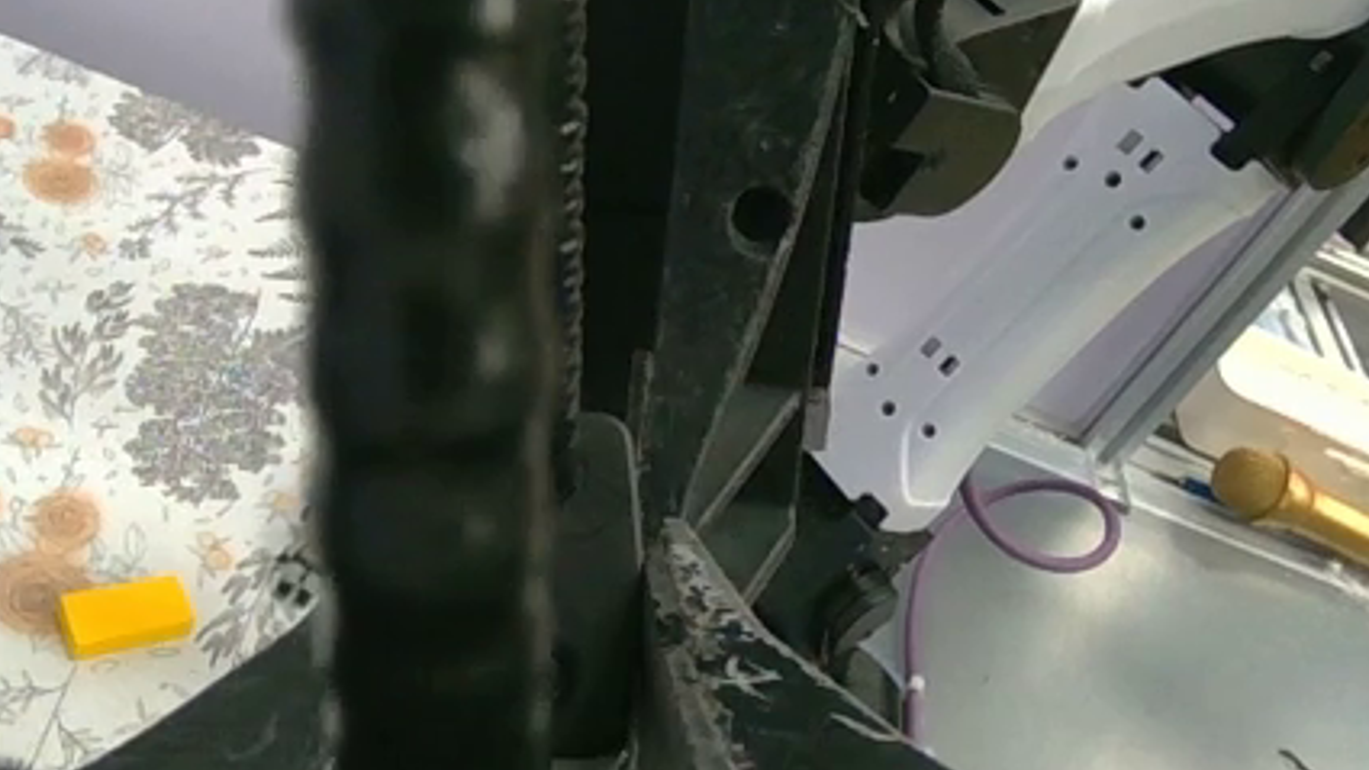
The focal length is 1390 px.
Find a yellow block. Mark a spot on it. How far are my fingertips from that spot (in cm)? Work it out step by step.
Where the fingertips would meet: at (537, 547), depth ~ 14.9 cm
Yellow block: at (120, 616), depth ~ 57.0 cm
Forward = object depth - fingertip depth = 57.0 - 14.9 = 42.1 cm
Right of the fingertips ~ -17.8 cm
Down from the fingertips ~ 8.2 cm
Distance = sqrt(forward**2 + right**2 + down**2) = sqrt(42.1**2 + (-17.8)**2 + 8.2**2) = 46.4 cm
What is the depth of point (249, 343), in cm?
72.7
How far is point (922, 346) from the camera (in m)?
0.550
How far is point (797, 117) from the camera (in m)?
0.172
